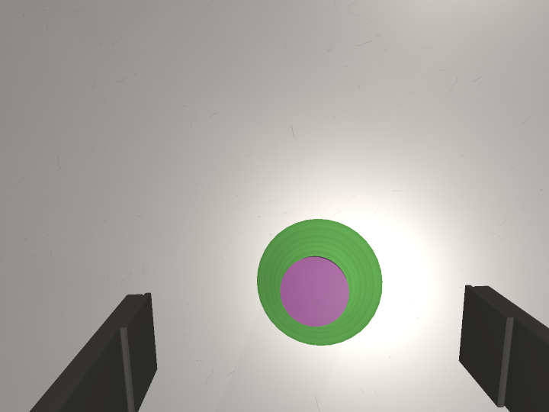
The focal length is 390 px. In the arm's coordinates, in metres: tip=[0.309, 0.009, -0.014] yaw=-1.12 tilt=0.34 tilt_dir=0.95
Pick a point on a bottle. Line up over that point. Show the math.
Bottle: at (319, 281)
Going straight down, the gripper lands at: (319, 292)
Offset right in the picture ≈ 0.000 m
Offset up in the picture ≈ 0.004 m
Picture right, in the arm's axes = (cos(yaw), sin(yaw)) = (cos(-1.12), sin(-1.12)) = (0.436, -0.900)
Picture up, in the arm's axes = (-sin(yaw), cos(yaw)) = (0.900, 0.436)
Move = offset right × picture right + offset up × picture up = 0.000 × (0.436, -0.900) + 0.004 × (0.900, 0.436) = (0.004, 0.002) m
Goal = tip + move = (0.309, 0.009) + (0.004, 0.002) = (0.313, 0.011) m
Length of the move = √(0.004² + 0.002²) = 0.004 m
Already lined up (within 0.02 m)? 0.004 < 0.02, so yes
